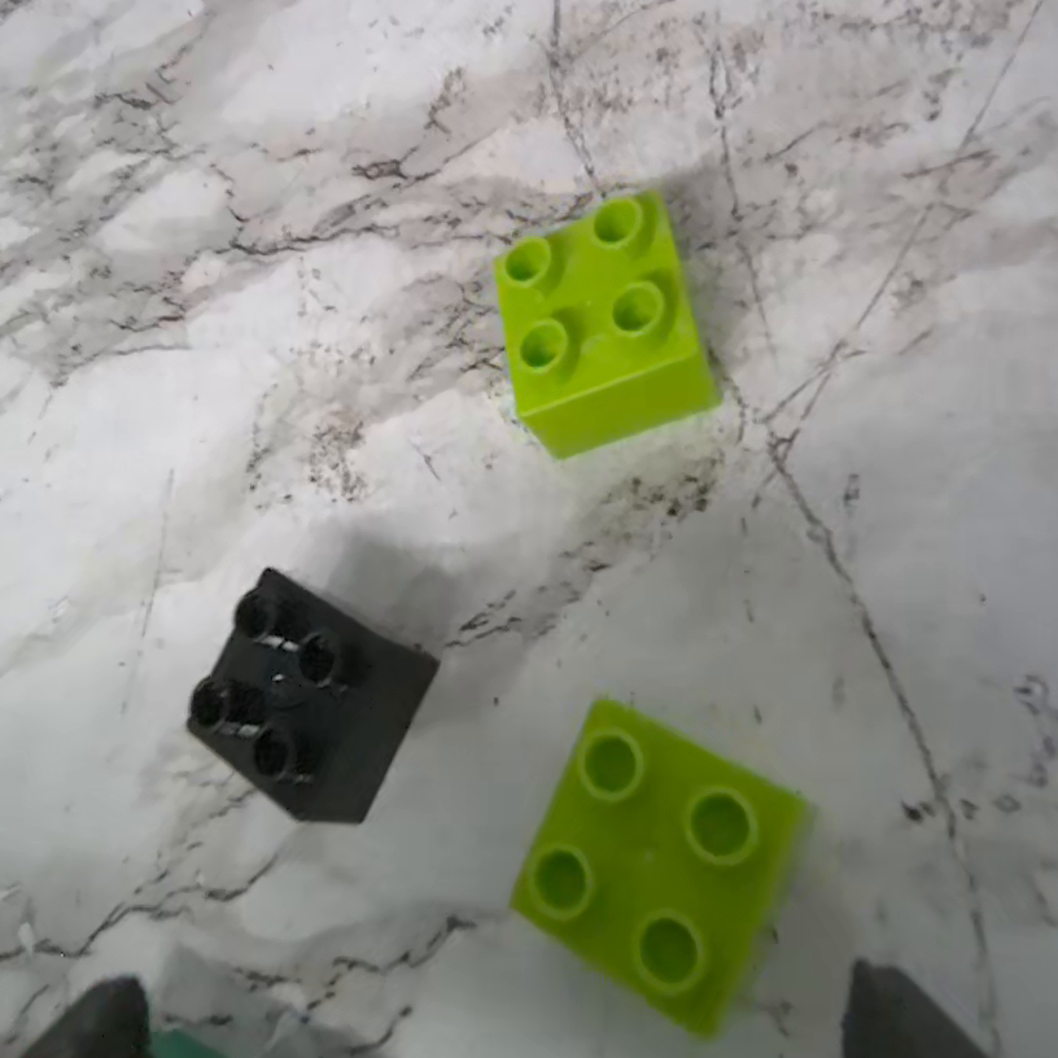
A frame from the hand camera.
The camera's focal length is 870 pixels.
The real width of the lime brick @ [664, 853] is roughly 3 centimetres.
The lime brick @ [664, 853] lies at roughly 12 centimetres from the camera.
